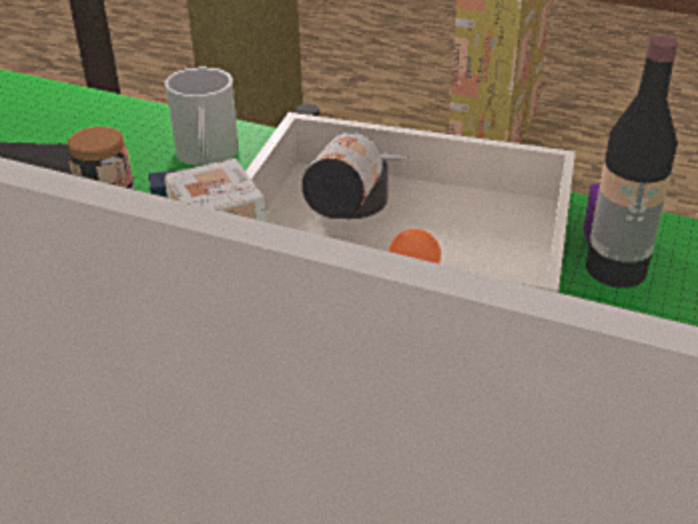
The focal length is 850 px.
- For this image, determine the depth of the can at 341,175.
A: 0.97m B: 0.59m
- A
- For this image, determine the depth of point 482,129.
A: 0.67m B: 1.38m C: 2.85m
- C
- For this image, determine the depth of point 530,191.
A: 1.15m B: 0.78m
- A
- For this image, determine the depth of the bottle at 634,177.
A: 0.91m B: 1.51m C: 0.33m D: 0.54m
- A
